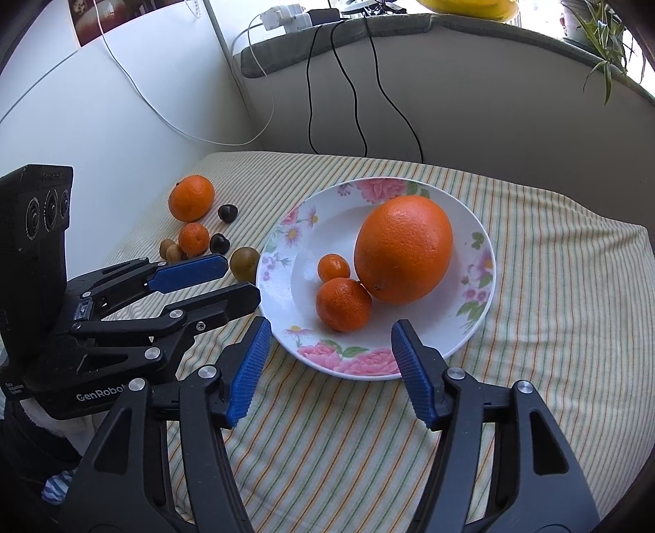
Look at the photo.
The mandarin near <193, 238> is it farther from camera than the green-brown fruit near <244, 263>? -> Yep
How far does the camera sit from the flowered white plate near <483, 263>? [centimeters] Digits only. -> 14.9
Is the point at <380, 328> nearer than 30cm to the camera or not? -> Yep
